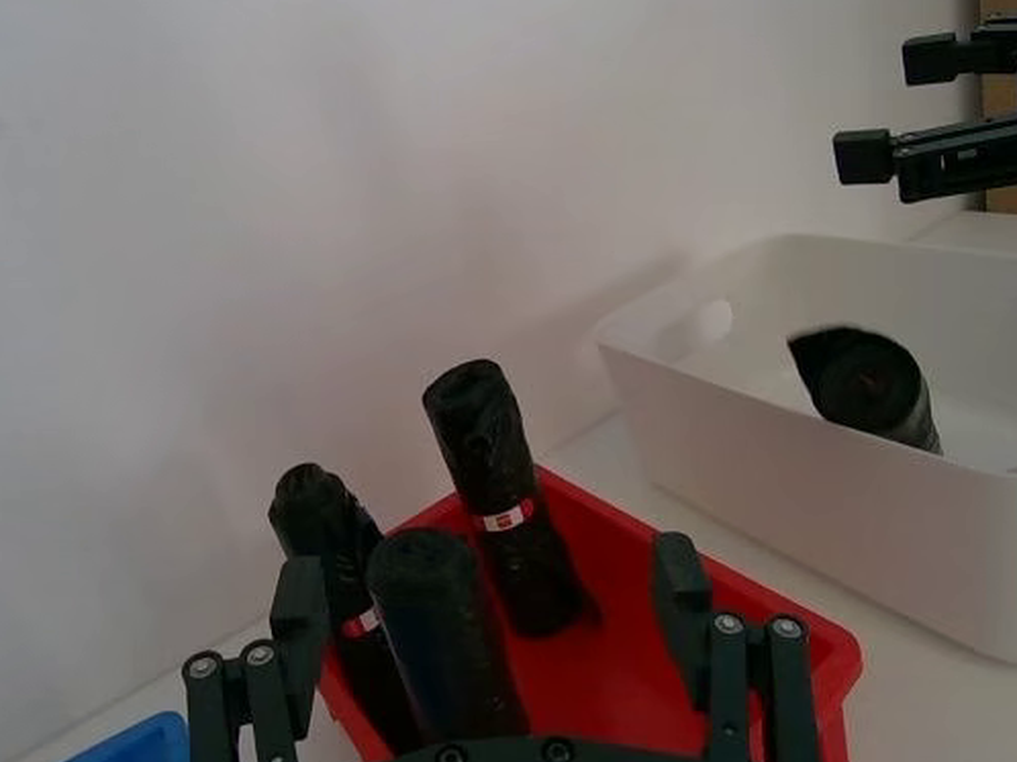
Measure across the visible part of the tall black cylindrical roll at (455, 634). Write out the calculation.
Actual span ≈ 3.8 cm
Edge pixels: (395, 655), (496, 621)
Apparent span = √((496 - 395)² + (655 - 621)²) = 107 px
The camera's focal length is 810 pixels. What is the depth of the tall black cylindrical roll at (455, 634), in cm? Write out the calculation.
Depth = focal length × actual span / apparent span = 810 × 3.8 / 107 = 28.8 cm
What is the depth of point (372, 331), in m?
0.541
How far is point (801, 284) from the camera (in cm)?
59.6
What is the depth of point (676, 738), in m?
0.371
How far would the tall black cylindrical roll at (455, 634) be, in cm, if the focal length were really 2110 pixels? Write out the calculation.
Depth = focal length × actual span / apparent span = 2110 × 3.8 / 107 = 74.9 cm
